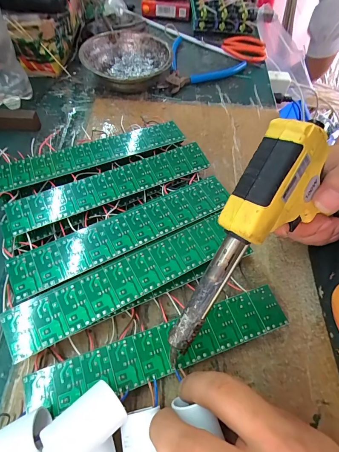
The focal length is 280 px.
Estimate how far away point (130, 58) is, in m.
0.391
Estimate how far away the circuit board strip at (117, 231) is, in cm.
25.1
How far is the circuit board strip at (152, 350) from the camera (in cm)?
22.3
